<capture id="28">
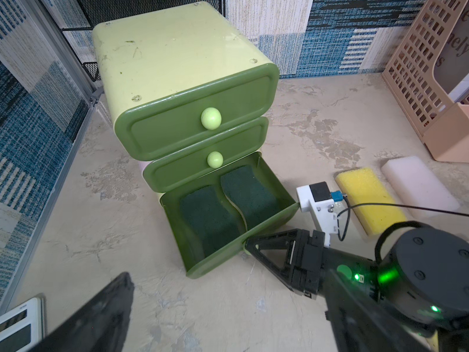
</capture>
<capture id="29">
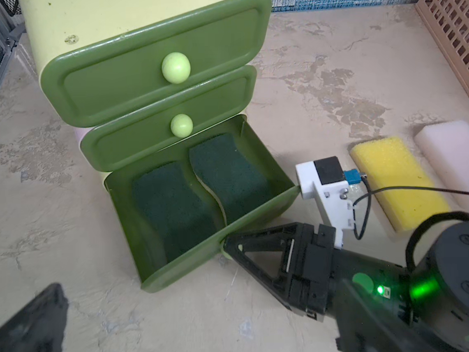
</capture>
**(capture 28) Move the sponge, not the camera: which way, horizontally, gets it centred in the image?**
left

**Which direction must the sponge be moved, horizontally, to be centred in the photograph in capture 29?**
left

